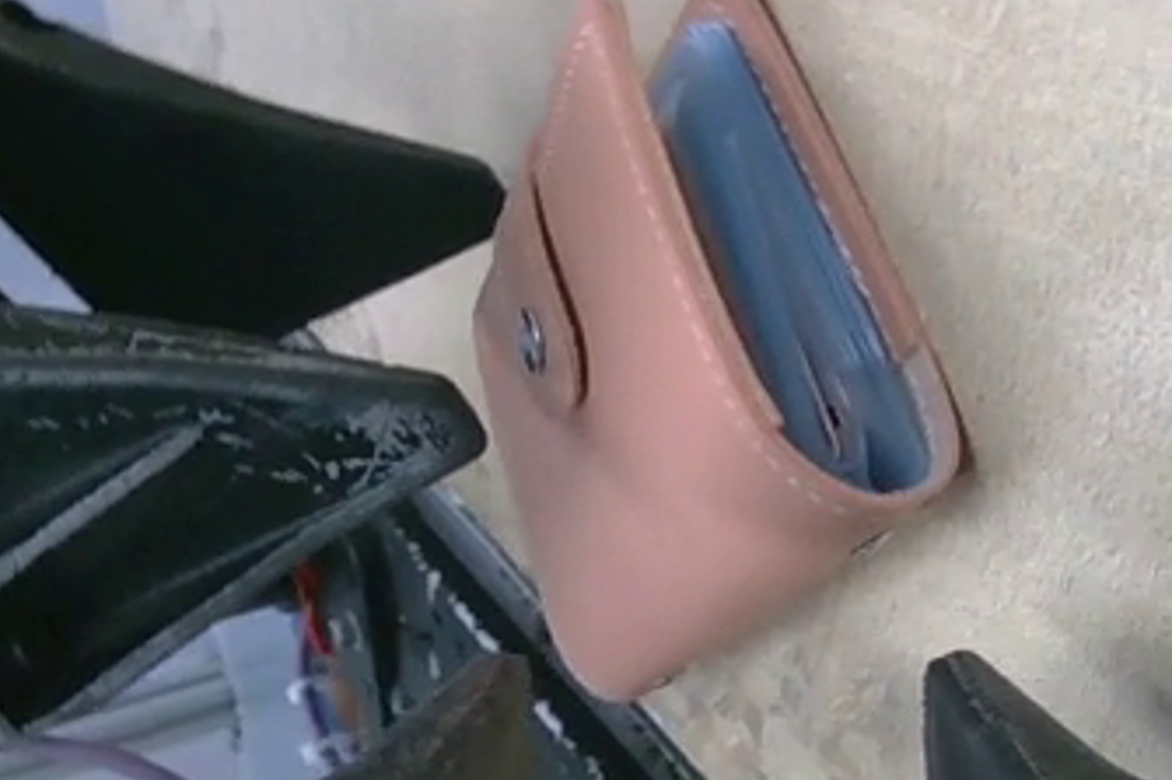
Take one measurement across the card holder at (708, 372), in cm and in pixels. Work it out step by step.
True span ≈ 7.1 cm
Opposite edges: (554, 100), (796, 601)
Span in the image = √((796 − 554)² + (601 − 100)²) = 556 px
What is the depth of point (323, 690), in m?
0.56
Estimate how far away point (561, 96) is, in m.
0.17
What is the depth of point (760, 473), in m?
0.16
